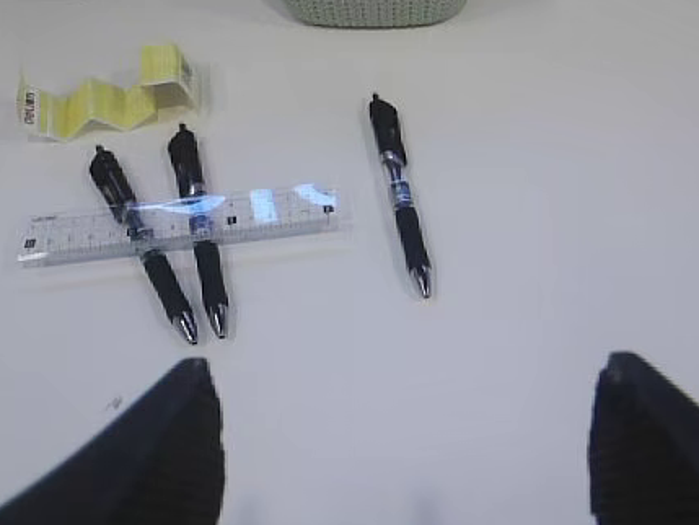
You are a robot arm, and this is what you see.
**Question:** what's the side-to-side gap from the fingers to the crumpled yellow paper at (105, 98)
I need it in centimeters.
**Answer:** 16.9 cm to the left or so.

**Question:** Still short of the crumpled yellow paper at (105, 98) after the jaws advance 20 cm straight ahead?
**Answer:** Yes.

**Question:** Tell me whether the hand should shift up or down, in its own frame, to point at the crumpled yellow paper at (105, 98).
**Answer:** The gripper should go down.

